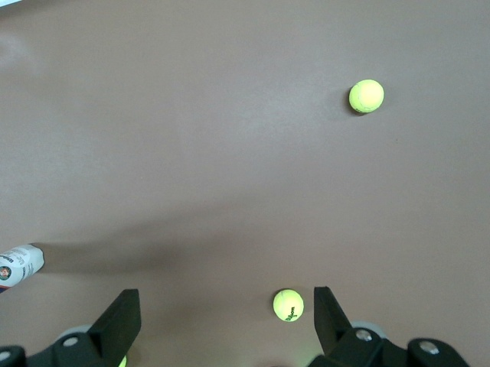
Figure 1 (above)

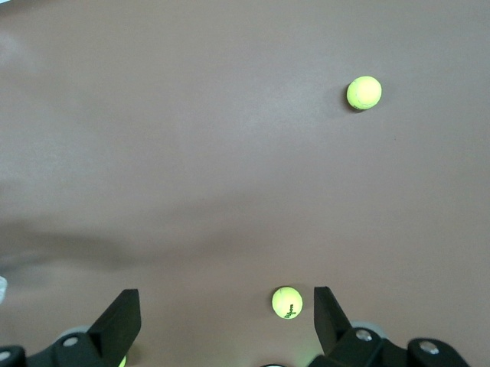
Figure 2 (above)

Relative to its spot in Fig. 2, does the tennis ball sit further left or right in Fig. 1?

right

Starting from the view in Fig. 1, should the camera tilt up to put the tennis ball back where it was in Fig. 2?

yes

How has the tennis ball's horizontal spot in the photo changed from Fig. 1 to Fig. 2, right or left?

left

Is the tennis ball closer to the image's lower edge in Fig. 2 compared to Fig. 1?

yes

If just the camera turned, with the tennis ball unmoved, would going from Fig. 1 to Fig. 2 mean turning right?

yes

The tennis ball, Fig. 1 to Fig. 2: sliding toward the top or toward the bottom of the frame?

toward the bottom

